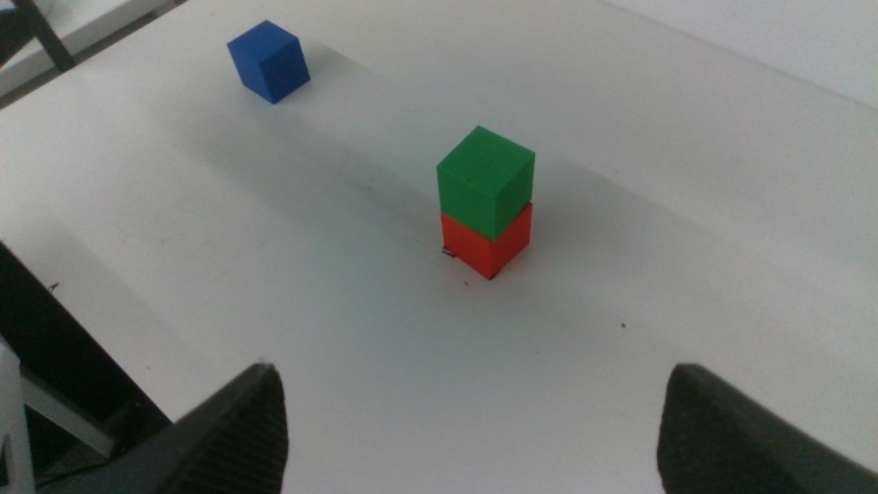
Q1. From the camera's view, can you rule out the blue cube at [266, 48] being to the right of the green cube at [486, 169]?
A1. yes

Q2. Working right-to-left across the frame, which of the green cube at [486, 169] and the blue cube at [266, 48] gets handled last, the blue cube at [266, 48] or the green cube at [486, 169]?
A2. the blue cube

